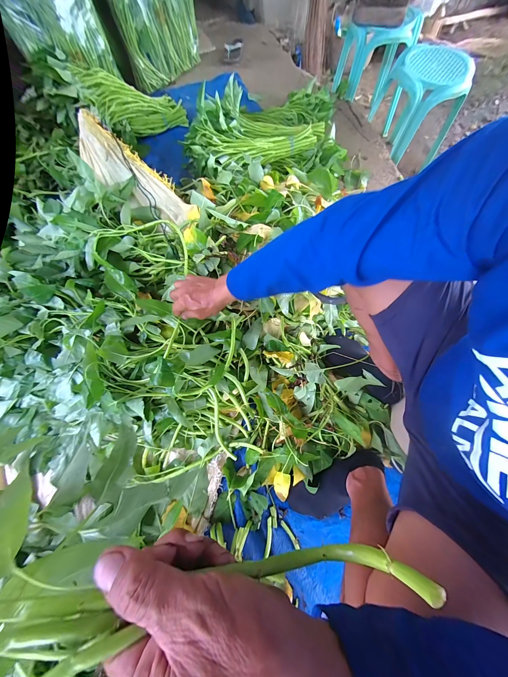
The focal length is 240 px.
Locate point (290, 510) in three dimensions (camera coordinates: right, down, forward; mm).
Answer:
(95, 440, 620)

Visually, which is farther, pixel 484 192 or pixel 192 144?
pixel 192 144

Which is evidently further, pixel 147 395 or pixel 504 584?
pixel 147 395

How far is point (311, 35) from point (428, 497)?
8.487ft

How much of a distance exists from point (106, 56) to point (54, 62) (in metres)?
0.23

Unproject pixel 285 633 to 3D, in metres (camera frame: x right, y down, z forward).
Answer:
(0.019, 0.179, 0.146)

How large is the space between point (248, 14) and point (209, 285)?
2.04 metres

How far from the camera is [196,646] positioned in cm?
13.0

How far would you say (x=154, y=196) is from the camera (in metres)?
0.75

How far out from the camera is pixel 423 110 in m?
1.14

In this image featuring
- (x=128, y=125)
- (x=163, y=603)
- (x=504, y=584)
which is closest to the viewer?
(x=163, y=603)

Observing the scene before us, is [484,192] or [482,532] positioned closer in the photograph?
[484,192]

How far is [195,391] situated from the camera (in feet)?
2.05

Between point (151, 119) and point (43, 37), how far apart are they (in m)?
0.40

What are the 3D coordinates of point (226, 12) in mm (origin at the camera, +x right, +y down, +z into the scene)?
(-170, -1987, 1474)

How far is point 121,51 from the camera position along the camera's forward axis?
110.6cm

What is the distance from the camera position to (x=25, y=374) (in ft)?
1.97

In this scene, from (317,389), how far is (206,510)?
1.381 feet

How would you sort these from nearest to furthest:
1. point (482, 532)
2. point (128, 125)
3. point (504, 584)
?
1. point (504, 584)
2. point (482, 532)
3. point (128, 125)

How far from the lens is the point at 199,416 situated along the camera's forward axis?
671mm

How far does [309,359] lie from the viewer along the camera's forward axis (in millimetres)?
702

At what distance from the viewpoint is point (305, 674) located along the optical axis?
138 mm

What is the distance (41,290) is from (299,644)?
808mm
